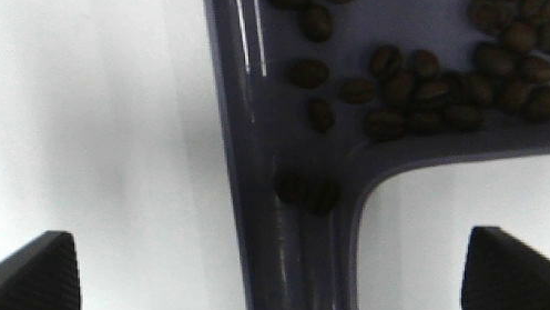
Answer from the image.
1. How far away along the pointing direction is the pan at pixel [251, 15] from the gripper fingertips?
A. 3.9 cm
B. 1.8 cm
A
